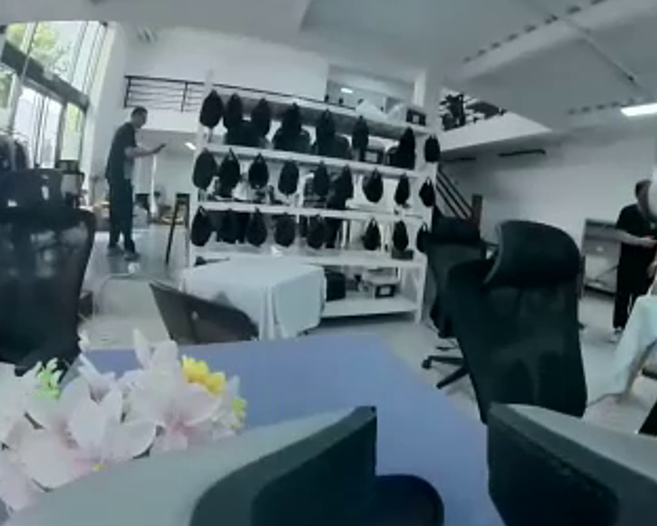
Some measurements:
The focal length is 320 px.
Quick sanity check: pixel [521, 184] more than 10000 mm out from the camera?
no

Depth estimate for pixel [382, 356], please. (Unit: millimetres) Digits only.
641

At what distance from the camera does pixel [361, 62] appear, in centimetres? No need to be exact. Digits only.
300

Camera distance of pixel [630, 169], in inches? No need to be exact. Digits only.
132

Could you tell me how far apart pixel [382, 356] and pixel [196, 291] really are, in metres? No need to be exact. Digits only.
1.51

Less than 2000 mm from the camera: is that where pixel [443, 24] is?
no

